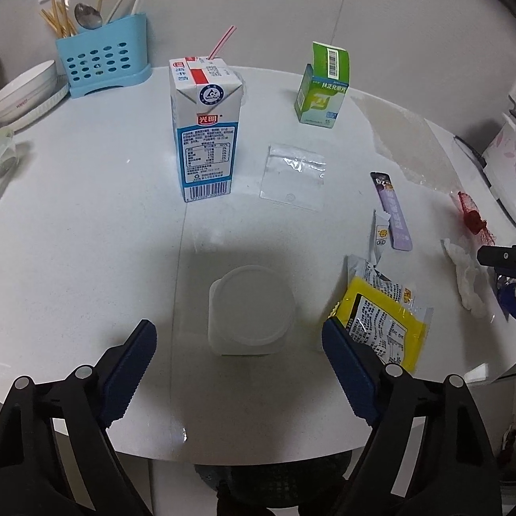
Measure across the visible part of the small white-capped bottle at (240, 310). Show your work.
Physical size ~ 3.8 cm
Edge pixels: (208, 310), (295, 311)
Apparent size = sqrt((295 - 208)**2 + (311 - 310)**2) = 87 px
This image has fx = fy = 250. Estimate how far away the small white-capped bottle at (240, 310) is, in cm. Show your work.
Depth = focal length * physical size / apparent size = 250 * 3.8 / 87 = 10.9 cm
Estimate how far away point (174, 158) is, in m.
0.226
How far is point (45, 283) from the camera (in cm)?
16.1
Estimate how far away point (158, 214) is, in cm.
19.7
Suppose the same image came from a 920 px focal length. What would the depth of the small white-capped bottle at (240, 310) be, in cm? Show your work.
Depth = focal length * physical size / apparent size = 920 * 3.8 / 87 = 40.2 cm
